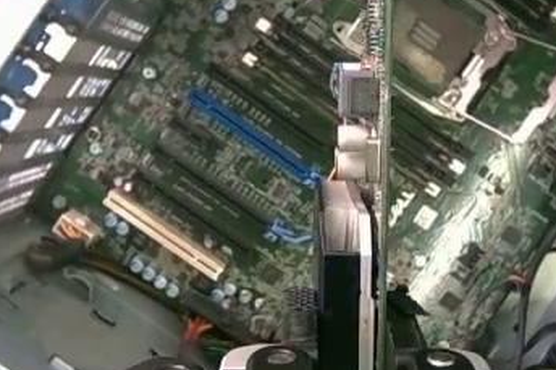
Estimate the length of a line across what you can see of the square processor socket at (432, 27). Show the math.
Physical size ≈ 4.7 cm
Edges: (406, 66), (448, 5)
Apparent size = √((448 - 406)² + (66 - 5)²) = 74 px
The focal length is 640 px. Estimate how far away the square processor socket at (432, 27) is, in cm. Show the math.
Distance = focal length · physical size / apparent size = 640 · 4.7 / 74 = 40.6 cm
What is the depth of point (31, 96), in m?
0.295
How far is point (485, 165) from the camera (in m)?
0.410
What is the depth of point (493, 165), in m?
0.410
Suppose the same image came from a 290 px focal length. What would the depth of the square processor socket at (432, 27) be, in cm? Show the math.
Distance = focal length · physical size / apparent size = 290 · 4.7 / 74 = 18.4 cm
